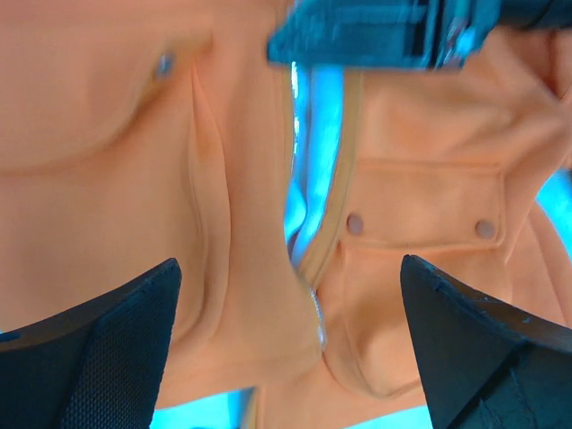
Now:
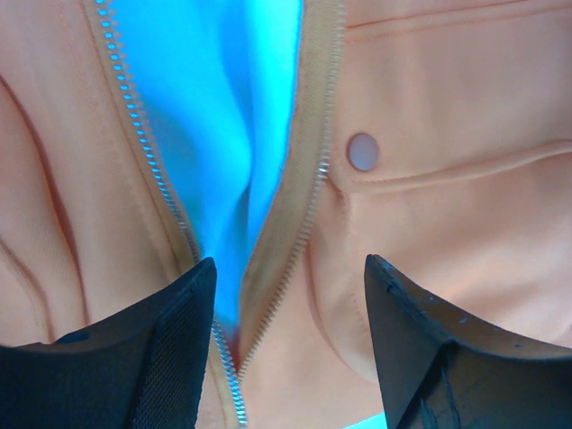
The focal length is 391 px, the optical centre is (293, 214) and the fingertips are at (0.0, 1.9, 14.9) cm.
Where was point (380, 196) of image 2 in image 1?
[362, 253]
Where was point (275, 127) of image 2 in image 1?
[319, 199]
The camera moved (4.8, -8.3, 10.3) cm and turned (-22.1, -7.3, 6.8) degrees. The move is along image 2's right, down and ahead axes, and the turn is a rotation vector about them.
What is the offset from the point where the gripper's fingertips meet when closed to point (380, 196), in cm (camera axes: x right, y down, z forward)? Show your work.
In image 1: (362, 253)
Lens distortion: small
Corrected for the turn = (362, 253) rotated by (22.1, 7.3, -6.8) degrees = (414, 85)
Parallax in y = 85 - 196 = -111 px
Pixels from centre = 85 - 214 = -129 px
Depth = (focal length * move down - pixels from centre * move ahead) / parallax = (391 * (-8.3) - (-129) * 10.3) / (-111) = (-3245.3 - (-1328.7)) / (-111) = -1916.6 / (-111) = 17.3 cm
Right of the camera = (x - centre x) * depth / focal length = (380 - 293) * 17.3 / 391 = 3.8 cm
Down from the camera = (y - centre y) * depth / focal length = (196 - 214) * 17.3 / 391 = -0.8 cm
From the fingertips = (right, down, depth) - fingertips = (3.8, -0.8, 17.3) - (0.0, 1.9, 14.9) = (3.8, -2.7, 2.4) cm
Would closing now pinch that exact spot? no
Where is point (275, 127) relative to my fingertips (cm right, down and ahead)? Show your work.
In image 1: (319, 199)
Lens distortion: small
Corrected for the turn = (319, 199) rotated by (22.1, 7.3, -6.8) degrees = (363, 29)
Parallax in y = 29 - 127 = -98 px
Pixels from centre = 29 - 214 = -185 px
Depth = (focal length * move down - pixels from centre * move ahead) / parallax = (391 * (-8.3) - (-185) * 10.3) / (-98) = (-3245.3 - (-1905.5)) / (-98) = -1339.8 / (-98) = 13.7 cm
Right of the camera = (x - centre x) * depth / focal length = (275 - 293) * 13.7 / 391 = -0.6 cm
Down from the camera = (y - centre y) * depth / focal length = (127 - 214) * 13.7 / 391 = -3.0 cm
From the fingertips = (right, down, depth) - fingertips = (-0.6, -3.0, 13.7) - (0.0, 1.9, 14.9) = (-0.6, -4.9, -1.2) cm
Would closing now pinch that exact spot? no
